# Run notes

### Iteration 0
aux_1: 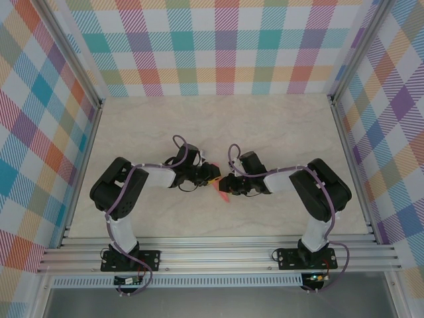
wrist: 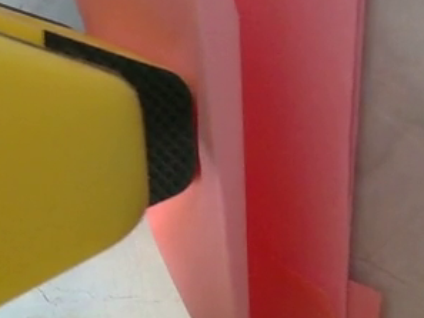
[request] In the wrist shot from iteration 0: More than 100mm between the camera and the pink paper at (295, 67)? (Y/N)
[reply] N.

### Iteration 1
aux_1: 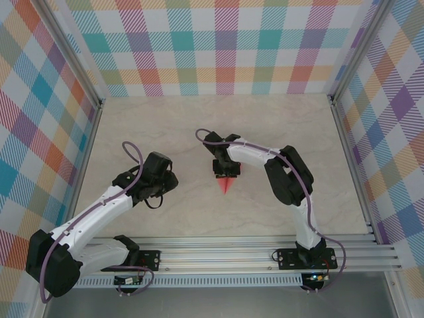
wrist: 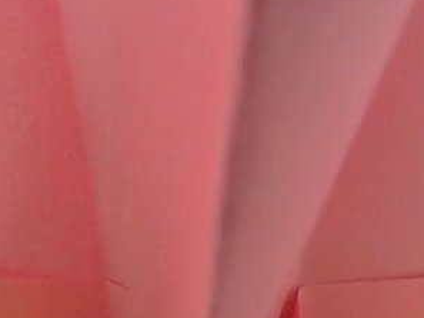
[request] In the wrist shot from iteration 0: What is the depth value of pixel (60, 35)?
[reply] Roughly 78mm.
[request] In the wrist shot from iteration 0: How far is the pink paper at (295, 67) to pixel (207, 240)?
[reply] Roughly 32mm.
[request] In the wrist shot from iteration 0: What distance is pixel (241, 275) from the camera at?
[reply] Roughly 89mm.
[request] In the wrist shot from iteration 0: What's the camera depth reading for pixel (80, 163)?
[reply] Roughly 47mm.
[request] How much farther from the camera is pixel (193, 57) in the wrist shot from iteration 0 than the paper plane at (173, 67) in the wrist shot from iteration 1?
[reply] 24mm.
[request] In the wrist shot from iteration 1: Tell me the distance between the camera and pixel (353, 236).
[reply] Roughly 81mm.
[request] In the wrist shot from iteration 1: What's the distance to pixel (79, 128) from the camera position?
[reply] Roughly 77mm.
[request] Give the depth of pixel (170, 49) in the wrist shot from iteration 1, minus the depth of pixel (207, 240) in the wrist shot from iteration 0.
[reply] -21mm.
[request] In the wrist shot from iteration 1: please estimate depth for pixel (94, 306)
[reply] Roughly 84mm.
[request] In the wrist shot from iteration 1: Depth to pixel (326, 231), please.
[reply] Roughly 81mm.
